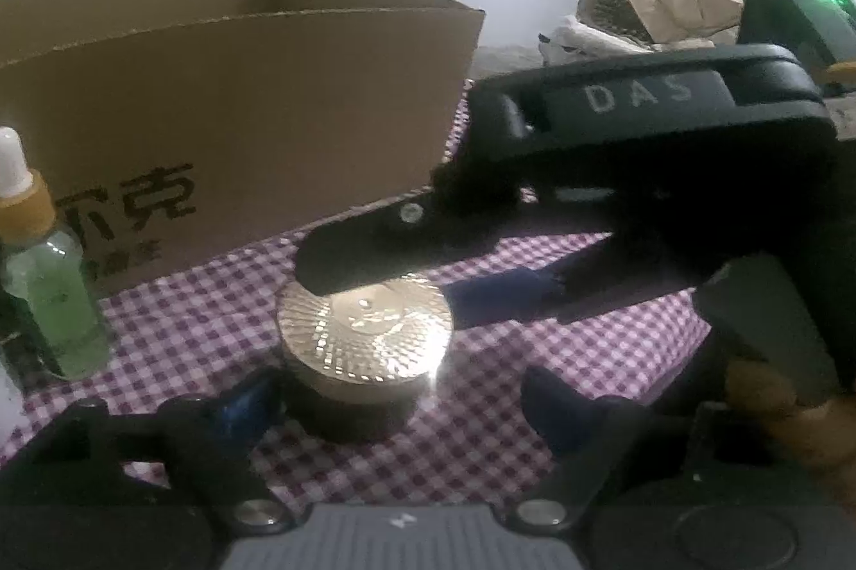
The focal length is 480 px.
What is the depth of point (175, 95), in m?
0.151
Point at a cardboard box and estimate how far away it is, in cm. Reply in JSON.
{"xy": [195, 106], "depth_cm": 15.9}
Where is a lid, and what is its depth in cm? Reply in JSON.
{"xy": [366, 343], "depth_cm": 13.4}
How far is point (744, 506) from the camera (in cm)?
5.1
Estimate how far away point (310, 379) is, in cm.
13.1
